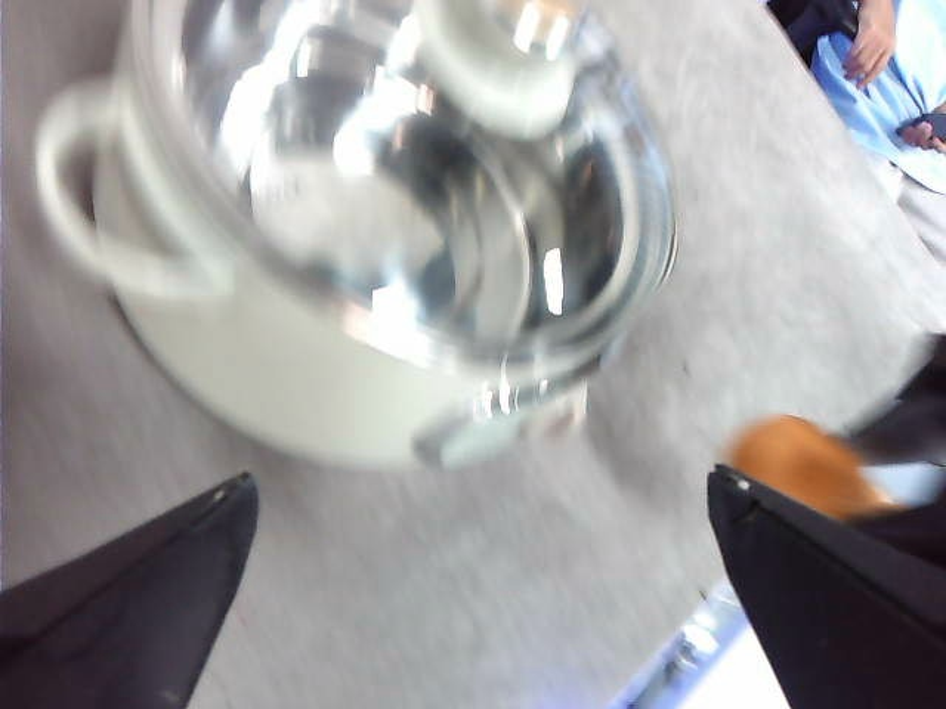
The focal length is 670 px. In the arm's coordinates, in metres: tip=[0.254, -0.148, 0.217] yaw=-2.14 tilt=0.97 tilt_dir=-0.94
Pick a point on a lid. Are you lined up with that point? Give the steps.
Lid: at (470, 217)
Going straight down, the gripper lands at: (261, 630)
Offset right in the image: about 0.077 m
Offset up in the image: about 0.230 m
Image right, in the arm's axes = (cos(yaw), sin(yaw)) = (cos(-2.14), sin(-2.14)) = (-0.539, -0.842)
Image up, in the arm's axes = (-sin(yaw), cos(yaw)) = (0.842, -0.539)
Move = offset right * image right + offset up * image up = 0.077 * (-0.539, -0.842) + 0.230 * (0.842, -0.539) = (0.152, -0.189) m
New position = tip + move = (0.254, -0.148) + (0.152, -0.189) = (0.406, -0.337) m
Distance to move = sqrt(0.152^2 + (-0.189)^2) = 0.243 m
Lined up (within 0.02 m)? 0.243 >= 0.02, so no
